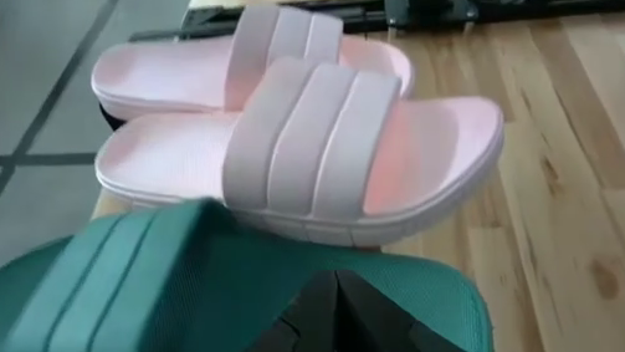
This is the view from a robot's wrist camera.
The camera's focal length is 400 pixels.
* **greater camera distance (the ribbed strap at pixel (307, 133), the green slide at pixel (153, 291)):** ribbed strap
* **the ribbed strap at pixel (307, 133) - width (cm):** 8
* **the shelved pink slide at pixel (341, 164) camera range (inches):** 8
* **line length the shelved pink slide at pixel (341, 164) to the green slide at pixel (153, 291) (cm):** 11
